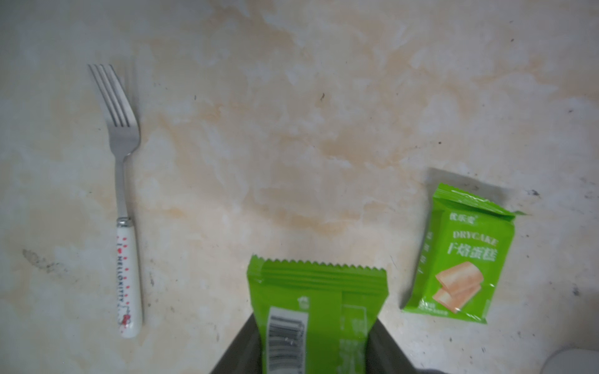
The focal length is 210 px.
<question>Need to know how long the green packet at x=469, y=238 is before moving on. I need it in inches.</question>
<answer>It comes to about 3.0 inches.</answer>
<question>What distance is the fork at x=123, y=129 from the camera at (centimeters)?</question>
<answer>Roughly 14.6 centimeters from the viewpoint.</answer>
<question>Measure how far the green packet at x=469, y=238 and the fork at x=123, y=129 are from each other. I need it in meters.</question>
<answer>roughly 0.239 meters</answer>
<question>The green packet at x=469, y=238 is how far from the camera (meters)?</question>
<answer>It's about 0.130 meters away.</answer>
